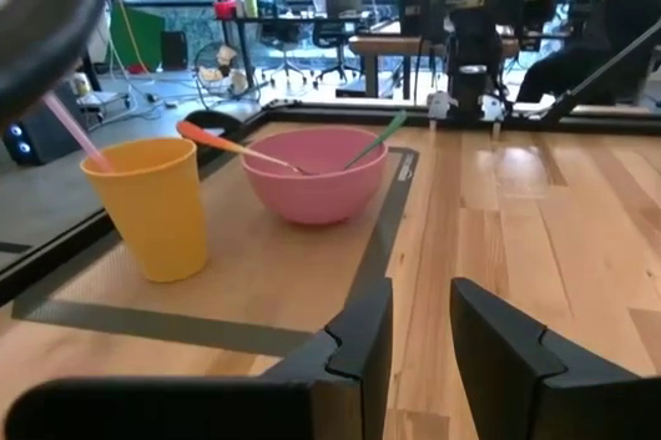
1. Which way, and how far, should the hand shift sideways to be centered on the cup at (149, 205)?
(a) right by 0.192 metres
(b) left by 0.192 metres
(b)
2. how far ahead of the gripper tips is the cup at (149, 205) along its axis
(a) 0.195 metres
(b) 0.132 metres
(a)
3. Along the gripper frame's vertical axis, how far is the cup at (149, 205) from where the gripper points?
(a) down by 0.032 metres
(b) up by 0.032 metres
(a)
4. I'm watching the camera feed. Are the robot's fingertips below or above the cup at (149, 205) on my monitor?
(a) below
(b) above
(a)
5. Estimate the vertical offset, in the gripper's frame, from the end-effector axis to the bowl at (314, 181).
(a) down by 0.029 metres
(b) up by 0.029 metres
(a)
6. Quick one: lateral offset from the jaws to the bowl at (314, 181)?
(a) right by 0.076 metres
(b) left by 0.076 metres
(b)
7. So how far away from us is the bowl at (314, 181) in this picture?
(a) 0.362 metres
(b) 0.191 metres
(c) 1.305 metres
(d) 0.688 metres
(a)
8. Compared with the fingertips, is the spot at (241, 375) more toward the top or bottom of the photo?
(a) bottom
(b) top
(a)
